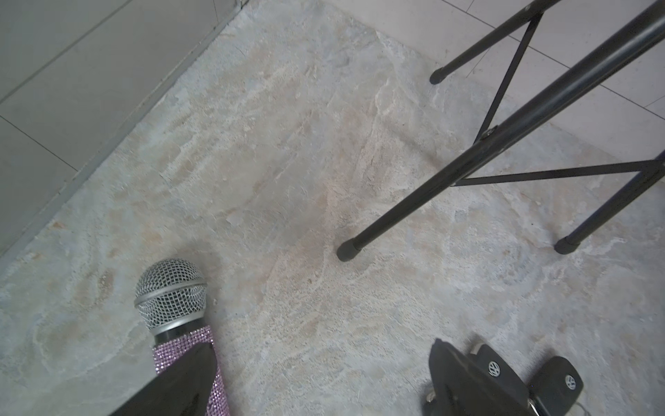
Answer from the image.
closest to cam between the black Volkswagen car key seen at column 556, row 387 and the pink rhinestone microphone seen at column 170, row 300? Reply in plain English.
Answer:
The pink rhinestone microphone, by the look of it.
